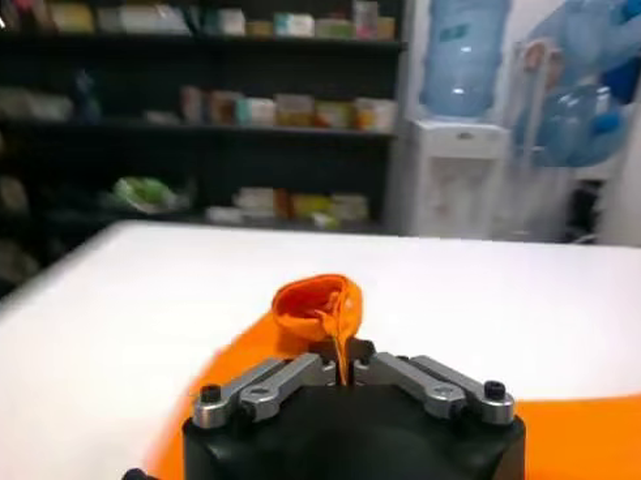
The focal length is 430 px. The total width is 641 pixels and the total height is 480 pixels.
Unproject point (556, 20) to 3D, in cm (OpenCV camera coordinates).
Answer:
(79.6, -73.9, 144.0)

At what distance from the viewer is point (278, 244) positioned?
0.65m

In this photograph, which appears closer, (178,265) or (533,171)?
(178,265)

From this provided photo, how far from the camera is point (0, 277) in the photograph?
2.06 m

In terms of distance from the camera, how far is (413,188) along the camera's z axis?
1587 mm

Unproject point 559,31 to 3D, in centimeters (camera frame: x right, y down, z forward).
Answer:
(79.2, -68.9, 141.7)

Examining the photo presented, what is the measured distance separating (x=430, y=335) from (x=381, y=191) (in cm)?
149.7

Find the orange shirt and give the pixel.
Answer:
(317,303)

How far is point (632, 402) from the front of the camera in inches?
12.92

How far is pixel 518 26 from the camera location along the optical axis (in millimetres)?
1670

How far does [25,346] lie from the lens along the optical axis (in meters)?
0.39

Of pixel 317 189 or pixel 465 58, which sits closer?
pixel 465 58

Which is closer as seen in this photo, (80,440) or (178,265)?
(80,440)

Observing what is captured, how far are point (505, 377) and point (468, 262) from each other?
25.3 cm

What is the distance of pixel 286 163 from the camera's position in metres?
1.86

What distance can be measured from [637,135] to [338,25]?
4.455ft

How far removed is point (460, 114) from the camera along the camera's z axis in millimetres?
1538

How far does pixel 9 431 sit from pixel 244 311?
8.84 inches
